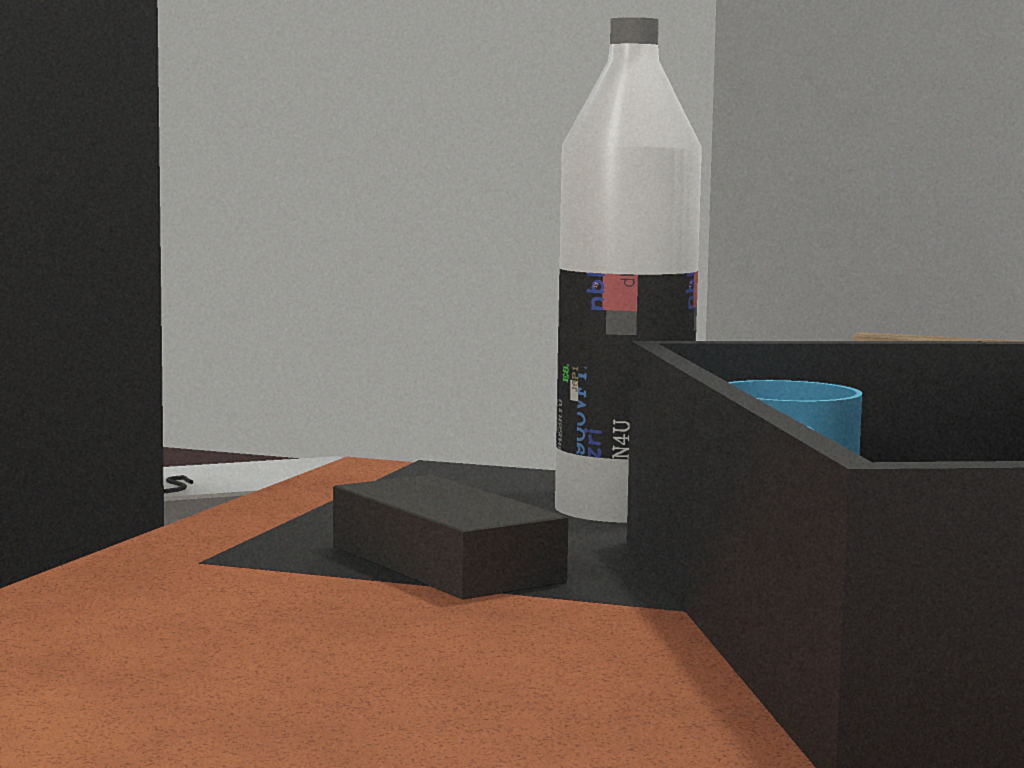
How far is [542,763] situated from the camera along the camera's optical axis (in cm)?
66.0

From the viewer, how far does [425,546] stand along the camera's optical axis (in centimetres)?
91.8

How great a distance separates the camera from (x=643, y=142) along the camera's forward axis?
1.050m

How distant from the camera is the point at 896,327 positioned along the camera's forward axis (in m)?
5.132

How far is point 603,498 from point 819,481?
43.3 centimetres

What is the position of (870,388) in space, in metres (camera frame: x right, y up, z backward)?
(0.211, -0.003, -1.021)

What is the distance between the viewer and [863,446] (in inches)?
40.38

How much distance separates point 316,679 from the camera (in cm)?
75.9

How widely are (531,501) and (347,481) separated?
0.140 meters

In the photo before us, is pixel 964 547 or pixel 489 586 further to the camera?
pixel 489 586

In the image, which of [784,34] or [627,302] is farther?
[784,34]

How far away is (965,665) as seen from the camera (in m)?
0.636

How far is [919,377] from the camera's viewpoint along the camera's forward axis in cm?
102.4

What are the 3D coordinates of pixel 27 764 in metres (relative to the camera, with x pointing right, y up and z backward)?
(-0.182, -0.143, -0.651)

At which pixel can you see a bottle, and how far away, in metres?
[620,261], 1.059 metres

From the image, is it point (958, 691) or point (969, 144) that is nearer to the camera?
point (958, 691)

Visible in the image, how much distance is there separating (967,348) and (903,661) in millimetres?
431

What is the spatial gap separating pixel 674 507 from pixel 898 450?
0.195 metres
